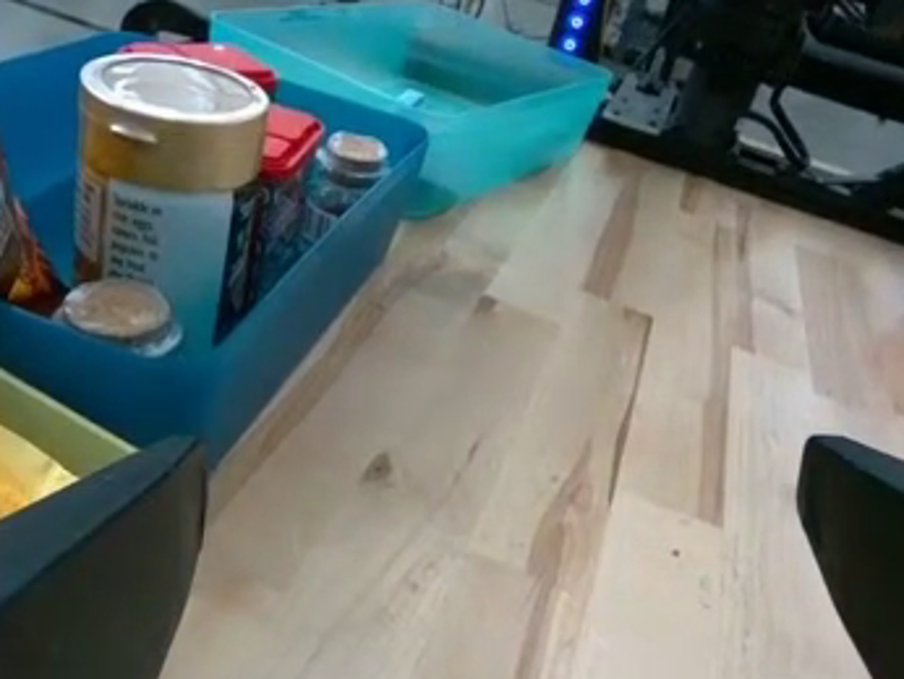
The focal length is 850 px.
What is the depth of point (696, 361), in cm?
43.4
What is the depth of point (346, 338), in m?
0.38
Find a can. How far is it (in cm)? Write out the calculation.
Location: (173, 116)
Endpoints: (80, 194), (260, 208)
Size in the image = √((260 - 80)² + (208 - 194)²) = 181 px
Actual size ≈ 5.7 cm
Distance from the camera = focal length · actual size / size in the image = 850 · 5.7 / 181 = 26.8 cm
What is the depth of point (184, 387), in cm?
23.2
